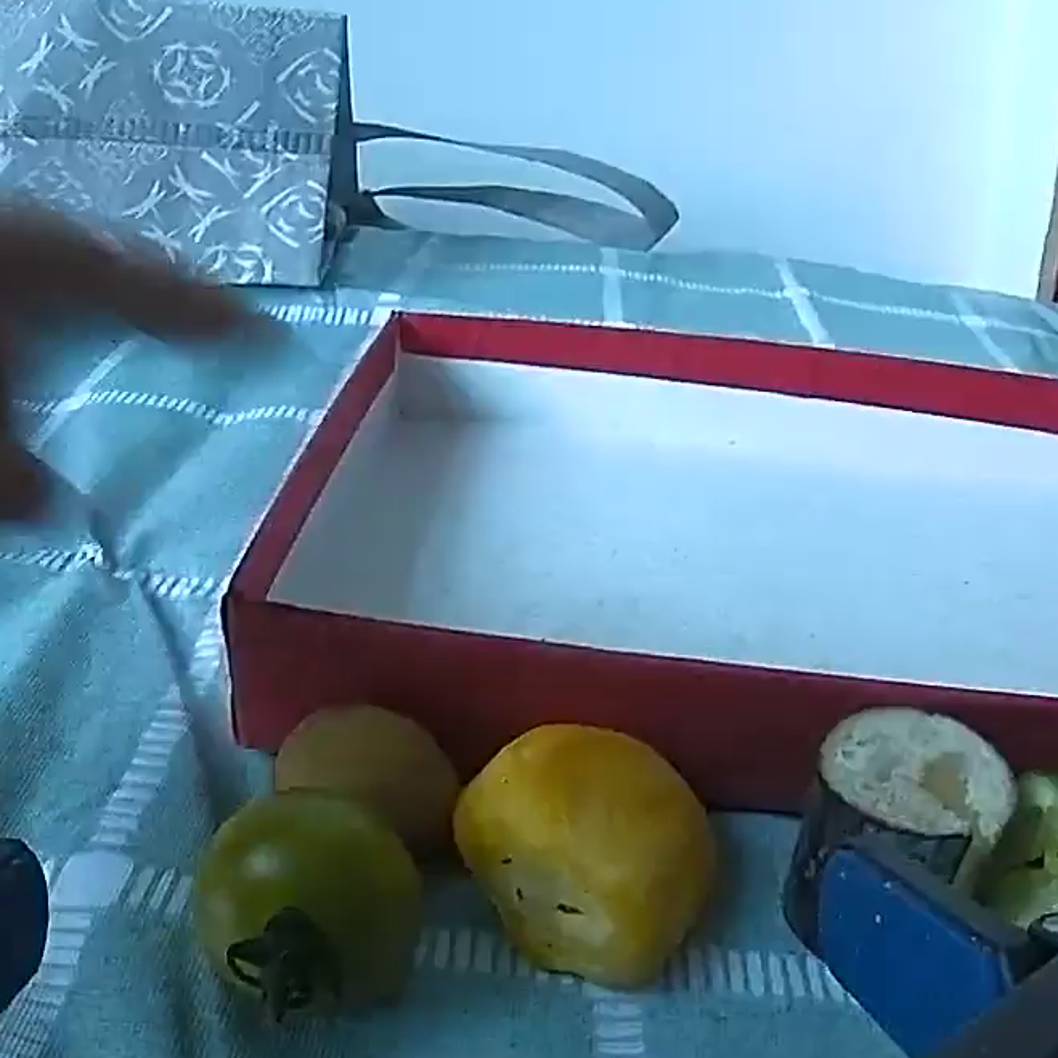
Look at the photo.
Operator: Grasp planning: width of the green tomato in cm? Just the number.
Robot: 3.3
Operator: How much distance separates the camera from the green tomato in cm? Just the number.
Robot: 16.2
